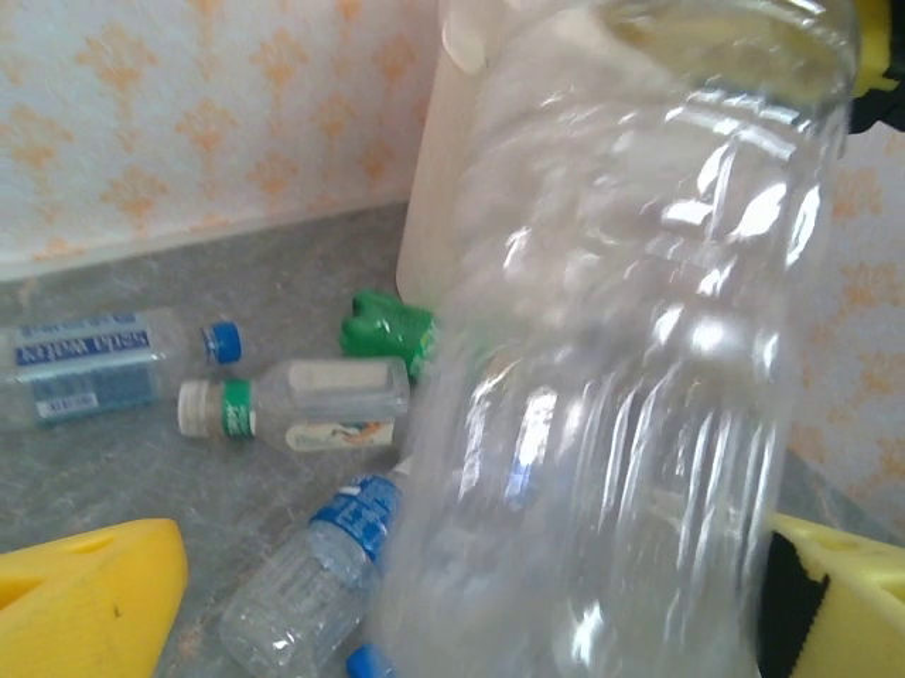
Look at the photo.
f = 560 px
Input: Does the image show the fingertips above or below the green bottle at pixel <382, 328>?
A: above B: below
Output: B
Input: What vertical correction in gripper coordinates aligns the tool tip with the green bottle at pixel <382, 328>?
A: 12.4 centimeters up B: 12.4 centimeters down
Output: B
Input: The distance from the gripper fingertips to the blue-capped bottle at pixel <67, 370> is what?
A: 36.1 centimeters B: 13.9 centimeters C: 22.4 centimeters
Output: A
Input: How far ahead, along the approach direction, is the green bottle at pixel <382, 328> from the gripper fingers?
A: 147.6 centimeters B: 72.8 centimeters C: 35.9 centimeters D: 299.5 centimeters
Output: C
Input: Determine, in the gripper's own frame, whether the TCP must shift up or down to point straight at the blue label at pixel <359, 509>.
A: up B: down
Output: B
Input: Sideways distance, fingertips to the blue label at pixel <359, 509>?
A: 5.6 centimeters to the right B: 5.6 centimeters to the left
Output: B
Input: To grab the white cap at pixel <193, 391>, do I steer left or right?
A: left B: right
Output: A
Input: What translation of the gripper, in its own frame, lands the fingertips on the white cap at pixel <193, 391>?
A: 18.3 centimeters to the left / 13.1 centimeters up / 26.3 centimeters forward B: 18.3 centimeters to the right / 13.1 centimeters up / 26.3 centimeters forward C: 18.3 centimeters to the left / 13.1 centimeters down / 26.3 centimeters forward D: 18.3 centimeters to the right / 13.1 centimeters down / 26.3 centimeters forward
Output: C
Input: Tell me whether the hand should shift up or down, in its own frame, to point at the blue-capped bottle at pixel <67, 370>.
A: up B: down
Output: B
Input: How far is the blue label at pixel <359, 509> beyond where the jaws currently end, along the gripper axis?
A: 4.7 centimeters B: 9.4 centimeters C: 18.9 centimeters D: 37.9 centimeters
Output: C
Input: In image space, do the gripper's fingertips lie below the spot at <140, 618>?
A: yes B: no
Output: B
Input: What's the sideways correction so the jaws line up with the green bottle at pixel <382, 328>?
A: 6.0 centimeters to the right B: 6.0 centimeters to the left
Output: B
